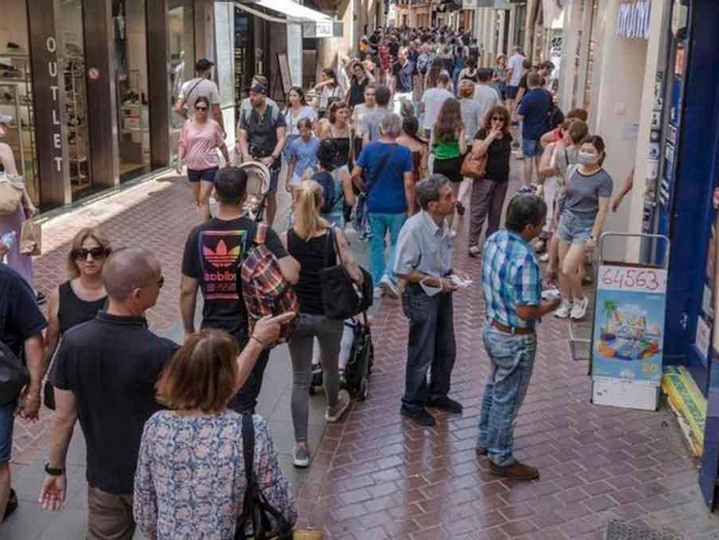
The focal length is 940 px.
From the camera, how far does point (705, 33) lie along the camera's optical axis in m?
6.74

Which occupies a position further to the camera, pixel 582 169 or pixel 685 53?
pixel 582 169

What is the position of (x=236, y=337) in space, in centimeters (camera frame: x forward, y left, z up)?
(533, 69, -38)

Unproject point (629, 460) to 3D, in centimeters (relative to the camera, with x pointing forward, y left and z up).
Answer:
(628, -178, -125)

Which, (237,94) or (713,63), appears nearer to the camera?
(713,63)

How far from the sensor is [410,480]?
5.95 metres

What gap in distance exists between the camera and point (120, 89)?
16.0 m

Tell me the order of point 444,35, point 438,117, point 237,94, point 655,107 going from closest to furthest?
point 655,107 < point 438,117 < point 237,94 < point 444,35

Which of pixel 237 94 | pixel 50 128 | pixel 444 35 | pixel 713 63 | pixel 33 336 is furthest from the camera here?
pixel 444 35

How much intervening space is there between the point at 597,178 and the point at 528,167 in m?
5.86

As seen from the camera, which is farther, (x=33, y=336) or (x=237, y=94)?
(x=237, y=94)

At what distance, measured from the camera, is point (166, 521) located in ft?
11.0

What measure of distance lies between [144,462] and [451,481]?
299 centimetres

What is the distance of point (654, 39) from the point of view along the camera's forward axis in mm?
8496

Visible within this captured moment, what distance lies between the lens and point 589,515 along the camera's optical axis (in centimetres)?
554

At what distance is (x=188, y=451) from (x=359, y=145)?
940 cm

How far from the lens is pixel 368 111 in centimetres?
1166

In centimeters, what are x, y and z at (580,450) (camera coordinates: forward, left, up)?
(641, -149, -122)

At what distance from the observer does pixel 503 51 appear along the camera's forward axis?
4020 cm

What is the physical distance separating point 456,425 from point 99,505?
3.35m

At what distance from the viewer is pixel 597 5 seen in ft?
48.5

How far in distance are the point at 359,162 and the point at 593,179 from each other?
2.15m

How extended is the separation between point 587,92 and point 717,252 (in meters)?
10.0
